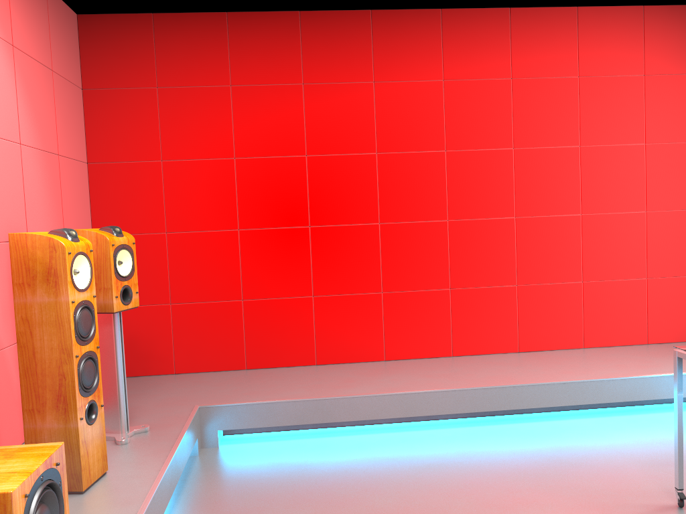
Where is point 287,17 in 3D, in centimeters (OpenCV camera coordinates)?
(-39, -166, 412)

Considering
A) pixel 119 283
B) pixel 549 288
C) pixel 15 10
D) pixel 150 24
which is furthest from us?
pixel 549 288

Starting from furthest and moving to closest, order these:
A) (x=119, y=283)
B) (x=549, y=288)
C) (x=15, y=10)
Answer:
(x=549, y=288) → (x=15, y=10) → (x=119, y=283)

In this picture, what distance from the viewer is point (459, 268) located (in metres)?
4.32

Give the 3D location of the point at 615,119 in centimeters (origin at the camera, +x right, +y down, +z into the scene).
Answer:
(200, -101, 435)

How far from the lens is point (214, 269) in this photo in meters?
4.18

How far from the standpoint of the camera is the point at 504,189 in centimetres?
432

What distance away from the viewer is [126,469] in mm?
2570

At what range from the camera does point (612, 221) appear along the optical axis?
14.4 feet

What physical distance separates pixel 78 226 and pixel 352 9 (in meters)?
2.37

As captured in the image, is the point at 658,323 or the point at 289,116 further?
the point at 658,323

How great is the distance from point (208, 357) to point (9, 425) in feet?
5.05

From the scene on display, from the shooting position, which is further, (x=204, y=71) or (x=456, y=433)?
(x=204, y=71)

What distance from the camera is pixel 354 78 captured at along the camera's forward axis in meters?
4.18

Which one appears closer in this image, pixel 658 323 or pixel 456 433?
pixel 456 433

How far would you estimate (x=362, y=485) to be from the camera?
2.87 meters

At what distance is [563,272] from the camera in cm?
439

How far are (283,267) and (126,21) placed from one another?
1.99 meters

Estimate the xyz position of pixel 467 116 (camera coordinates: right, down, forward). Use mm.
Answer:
(891, -1007, 4262)

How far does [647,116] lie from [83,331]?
407cm

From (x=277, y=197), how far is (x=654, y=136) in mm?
2804

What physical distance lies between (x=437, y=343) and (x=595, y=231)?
4.72ft

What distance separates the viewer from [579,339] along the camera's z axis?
443cm
